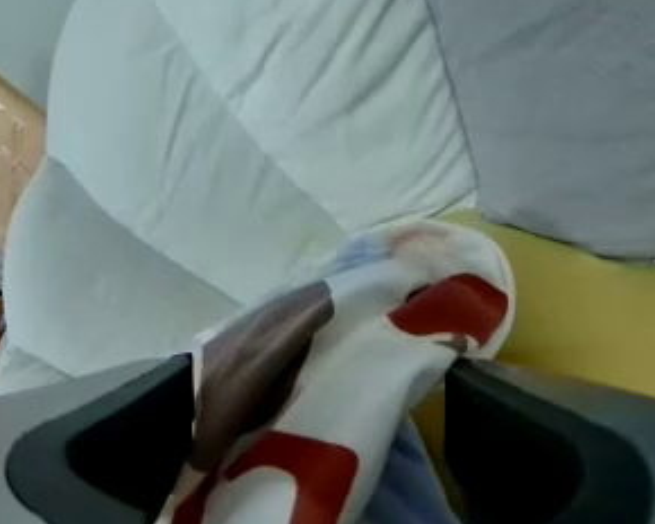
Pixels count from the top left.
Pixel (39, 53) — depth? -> 0.914m
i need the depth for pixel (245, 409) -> 0.086m
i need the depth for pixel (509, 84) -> 0.130m
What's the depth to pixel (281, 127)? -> 0.216m
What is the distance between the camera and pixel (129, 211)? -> 0.295m
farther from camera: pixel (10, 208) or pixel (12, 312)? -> pixel (10, 208)
